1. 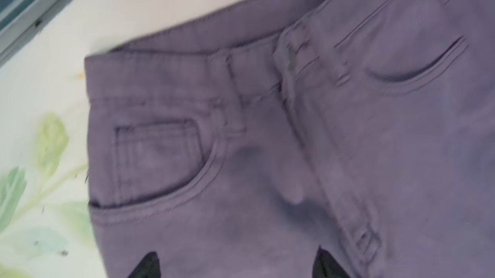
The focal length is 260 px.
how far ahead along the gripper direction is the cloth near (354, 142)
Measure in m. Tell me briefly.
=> 0.109 metres.
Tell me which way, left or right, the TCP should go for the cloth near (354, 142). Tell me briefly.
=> Right!
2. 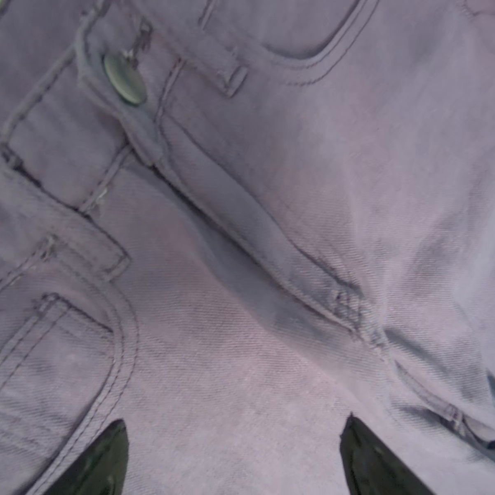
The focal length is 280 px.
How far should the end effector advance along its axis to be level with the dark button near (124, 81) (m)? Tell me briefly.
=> 0.074 metres in the pointing direction.
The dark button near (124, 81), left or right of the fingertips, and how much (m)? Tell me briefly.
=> It's 0.043 metres to the left.
